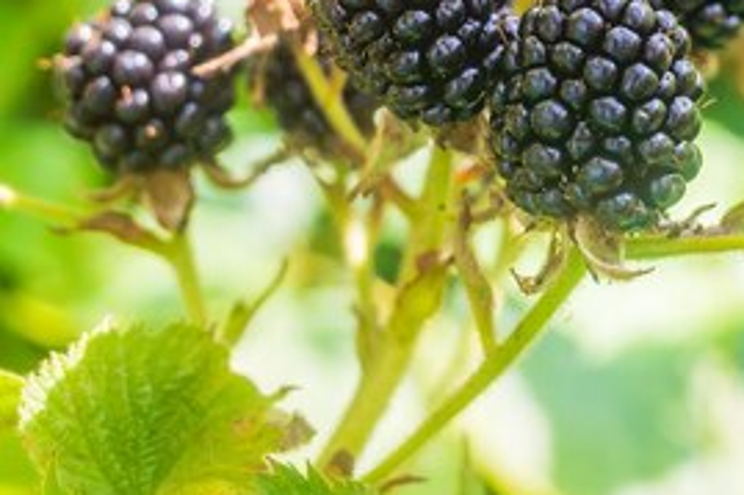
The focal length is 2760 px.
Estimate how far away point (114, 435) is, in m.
0.232
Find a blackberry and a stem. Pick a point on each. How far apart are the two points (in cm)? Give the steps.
Blackberry: at (596, 109), depth ≈ 22.5 cm
Stem: at (402, 313), depth ≈ 25.0 cm
Offset in the image plane ≈ 2.7 cm
Depth offset = 25.0 - 22.5 = 2.5 cm
Distance = sqrt(offset in the image plane^2 + depth offset^2) = sqrt(2.7^2 + 2.5^2) = 3.7 cm
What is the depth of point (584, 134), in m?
0.225
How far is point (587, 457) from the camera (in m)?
0.381
